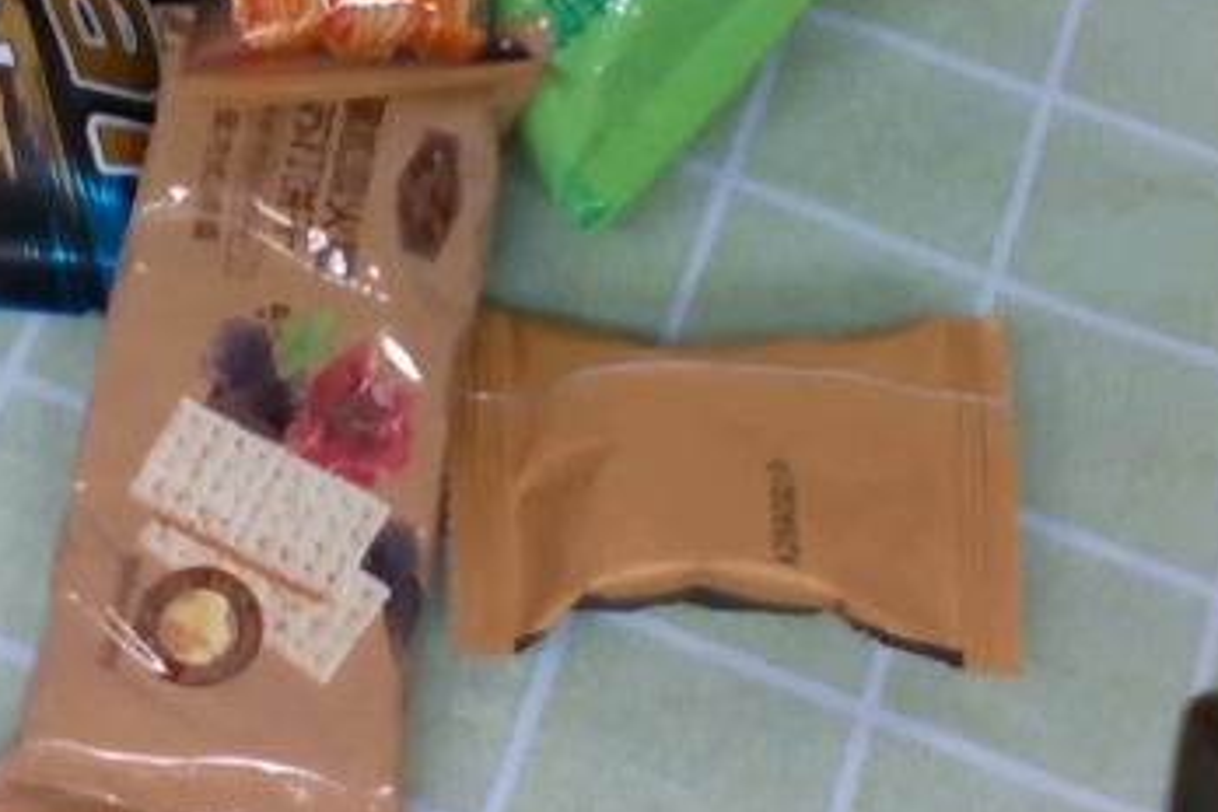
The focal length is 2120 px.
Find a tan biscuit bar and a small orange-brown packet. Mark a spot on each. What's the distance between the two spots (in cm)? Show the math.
Tan biscuit bar: at (274, 498), depth ~ 29.9 cm
Small orange-brown packet: at (736, 491), depth ~ 30.3 cm
Offset in the image plane ~ 6.6 cm
Depth offset = 30.3 - 29.9 = 0.4 cm
Distance = sqrt(offset in the image plane**2 + depth offset**2) = sqrt(6.6**2 + 0.4**2) = 6.6 cm
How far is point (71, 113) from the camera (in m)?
0.323
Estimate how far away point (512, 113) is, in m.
0.329
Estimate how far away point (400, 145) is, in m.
0.316
